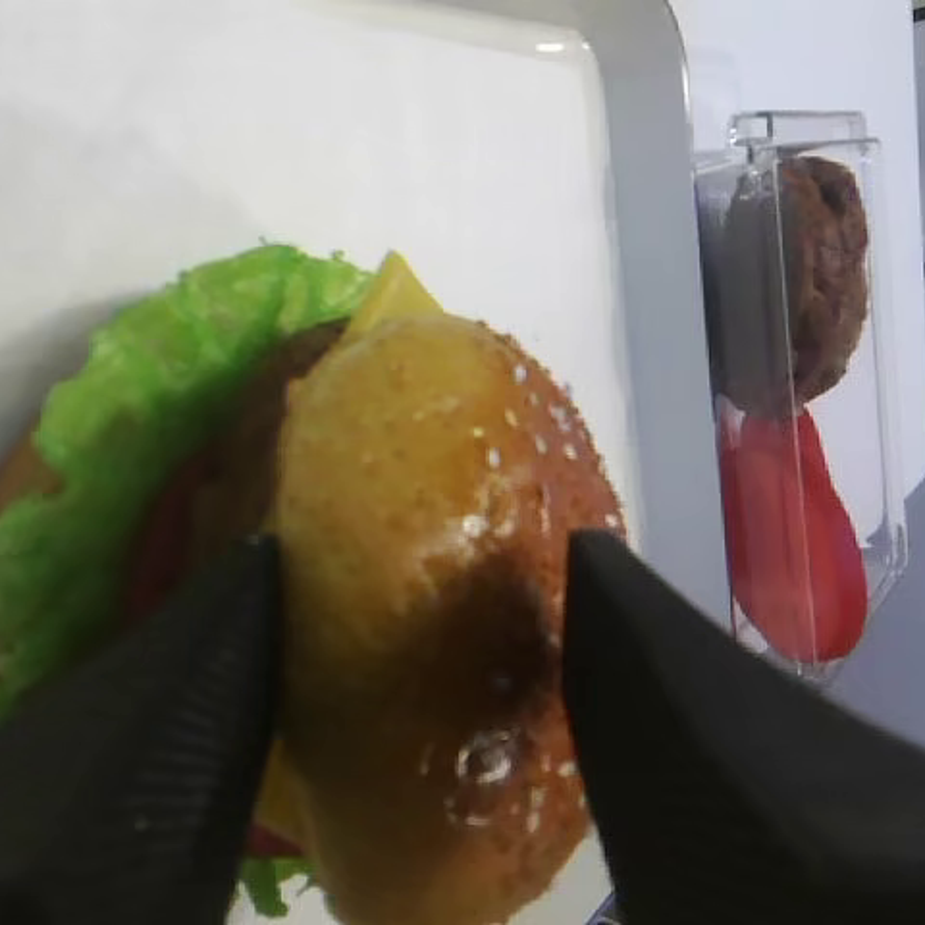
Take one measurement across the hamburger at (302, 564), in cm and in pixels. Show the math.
True size ~ 8.2 cm
Edge pixels: (50, 394), (570, 746)
Apparent size = sqrt((570 - 50)**2 + (746 - 394)**2) = 628 px
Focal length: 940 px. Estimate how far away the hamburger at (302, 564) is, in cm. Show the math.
Distance = focal length * true size / apparent size = 940 * 8.2 / 628 = 12.3 cm
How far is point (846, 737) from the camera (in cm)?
7.2
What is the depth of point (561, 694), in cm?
11.6
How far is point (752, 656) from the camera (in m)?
0.087
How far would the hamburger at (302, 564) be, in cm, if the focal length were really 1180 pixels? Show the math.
Distance = focal length * true size / apparent size = 1180 * 8.2 / 628 = 15.4 cm
